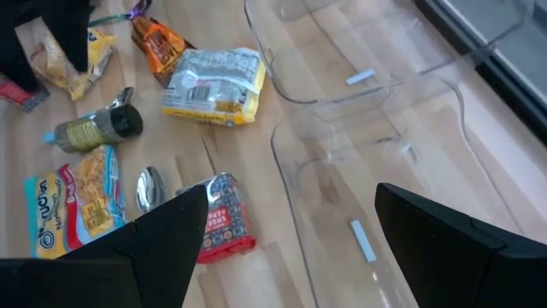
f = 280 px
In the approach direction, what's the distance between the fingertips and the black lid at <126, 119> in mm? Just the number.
265
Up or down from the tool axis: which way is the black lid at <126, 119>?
down
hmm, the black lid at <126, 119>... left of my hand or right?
left
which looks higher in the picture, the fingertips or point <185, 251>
the fingertips
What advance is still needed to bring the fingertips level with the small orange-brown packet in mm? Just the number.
371
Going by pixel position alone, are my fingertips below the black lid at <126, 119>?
yes
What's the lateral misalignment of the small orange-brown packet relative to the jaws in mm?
left by 183
